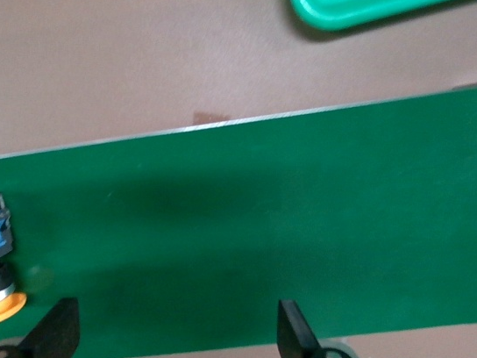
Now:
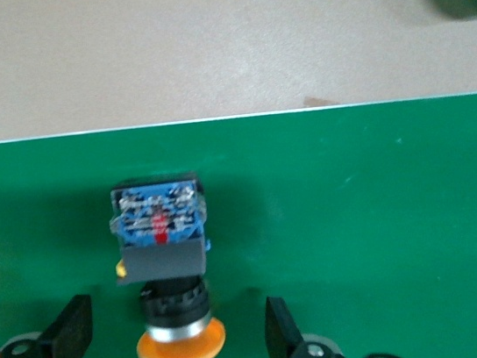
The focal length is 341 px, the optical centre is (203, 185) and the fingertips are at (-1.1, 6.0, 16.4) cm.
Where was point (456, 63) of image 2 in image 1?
[320, 81]
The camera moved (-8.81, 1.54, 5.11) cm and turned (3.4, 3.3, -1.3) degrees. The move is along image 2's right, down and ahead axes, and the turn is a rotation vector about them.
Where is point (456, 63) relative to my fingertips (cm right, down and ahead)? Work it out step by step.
In image 1: (320, 81)
Lens distortion: small
With the camera's turn undone = (320, 81) rotated by (-3.4, -3.3, 1.3) degrees = (299, 107)
Disparity in x = 299 - 456 = -157 px
Pixels from centre = 299 - 203 = 96 px
Depth = (focal length * move right - pixels from centre * move ahead) / disparity = (341 * (-8.81) - 96 * 5.11) / (-157) = (-3004.21 - 490.56) / (-157) = -3494.77 / (-157) = 22.3 cm
Right of the camera: about 16.8 cm
Down from the camera: about -8.1 cm
From the fingertips = (right, down, depth) - fingertips = (16.8, -8.1, 22.3) - (-1.1, 6.0, 16.4) = (17.9, -14.1, 5.9) cm
Between the fingers? no
